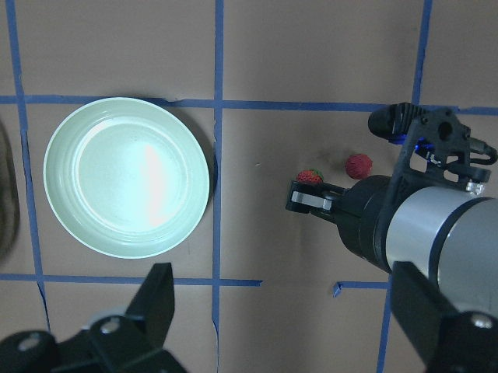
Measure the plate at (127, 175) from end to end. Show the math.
True size ~ 19.3 cm
Endpoints: (43, 177), (208, 177)
Size in pixels = 208 - 43 = 165 px
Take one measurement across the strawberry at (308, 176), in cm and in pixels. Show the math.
True size ~ 3.0 cm
Endpoints: (297, 176), (322, 176)
Size in pixels = 322 - 297 = 25 px
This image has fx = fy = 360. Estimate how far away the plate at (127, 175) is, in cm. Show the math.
Depth = focal length * true size / size in pixels = 360 * 19.3 / 165 = 42.1 cm
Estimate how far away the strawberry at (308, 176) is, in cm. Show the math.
Depth = focal length * true size / size in pixels = 360 * 3.0 / 25 = 43.2 cm
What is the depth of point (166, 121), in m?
0.42
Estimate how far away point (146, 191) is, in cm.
45.2
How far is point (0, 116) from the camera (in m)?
0.43
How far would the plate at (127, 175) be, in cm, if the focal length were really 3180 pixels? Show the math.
Depth = focal length * true size / size in pixels = 3180 * 19.3 / 165 = 372.0 cm
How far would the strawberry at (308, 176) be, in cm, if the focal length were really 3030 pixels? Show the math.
Depth = focal length * true size / size in pixels = 3030 * 3.0 / 25 = 363.6 cm
